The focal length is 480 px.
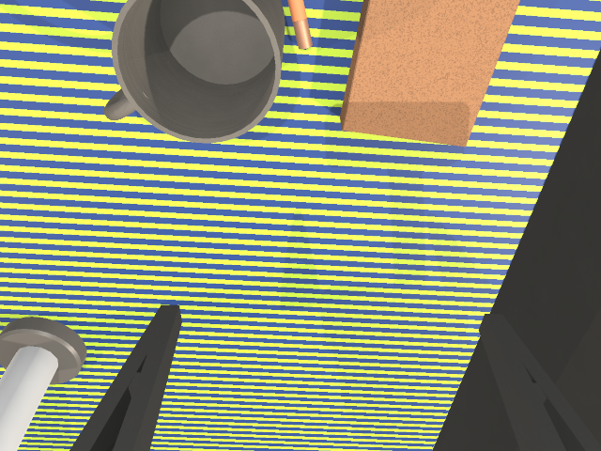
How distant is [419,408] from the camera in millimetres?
601

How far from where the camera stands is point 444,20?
31.6 centimetres

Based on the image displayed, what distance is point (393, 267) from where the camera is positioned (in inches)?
18.51

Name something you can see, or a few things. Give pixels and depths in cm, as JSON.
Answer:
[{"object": "mug", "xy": [197, 65], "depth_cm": 35.4}, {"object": "battery", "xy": [300, 23], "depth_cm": 33.1}, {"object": "box", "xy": [423, 67], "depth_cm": 33.3}]

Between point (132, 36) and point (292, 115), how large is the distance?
5.45 inches

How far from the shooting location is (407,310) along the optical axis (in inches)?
19.84

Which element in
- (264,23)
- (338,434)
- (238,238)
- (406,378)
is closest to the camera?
(264,23)

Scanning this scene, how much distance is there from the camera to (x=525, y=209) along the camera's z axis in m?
0.432

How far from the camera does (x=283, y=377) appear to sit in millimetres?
565

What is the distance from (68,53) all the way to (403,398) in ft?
1.669

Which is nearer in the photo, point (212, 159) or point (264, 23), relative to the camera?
point (264, 23)

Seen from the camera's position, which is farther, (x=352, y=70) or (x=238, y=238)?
(x=238, y=238)

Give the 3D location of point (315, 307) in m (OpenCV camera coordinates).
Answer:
(0.016, 0.086, 0.501)

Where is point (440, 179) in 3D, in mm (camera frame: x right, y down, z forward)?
(121, -39, 414)

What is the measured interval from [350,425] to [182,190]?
1.279 ft

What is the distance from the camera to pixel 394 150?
39.8 centimetres

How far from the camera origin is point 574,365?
81.9 cm

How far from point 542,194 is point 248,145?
0.760 metres
